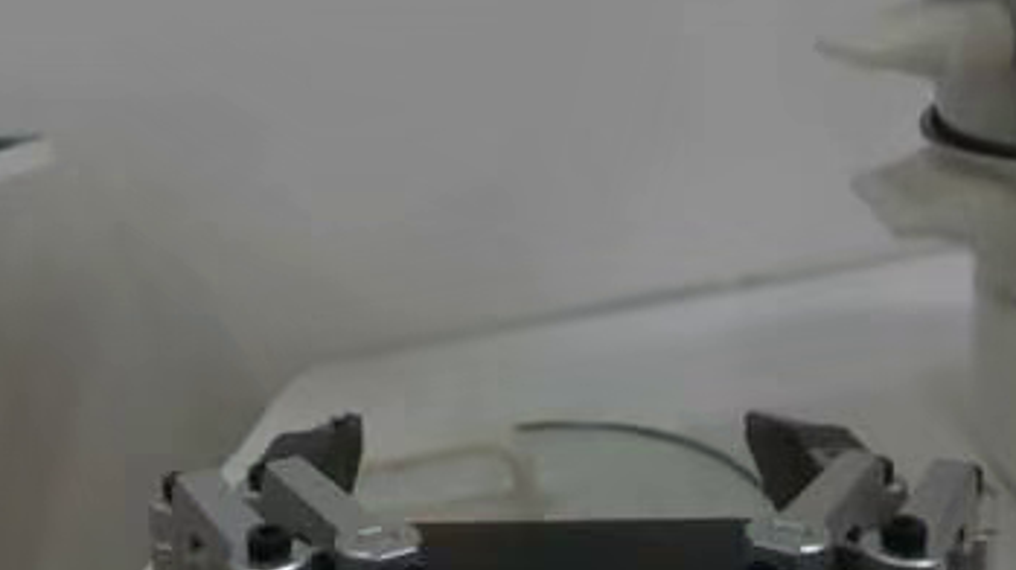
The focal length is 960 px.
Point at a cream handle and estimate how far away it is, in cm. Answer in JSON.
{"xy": [935, 39], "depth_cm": 31.0}
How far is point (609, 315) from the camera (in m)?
0.692
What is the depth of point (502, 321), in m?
0.727
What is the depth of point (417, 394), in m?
0.629
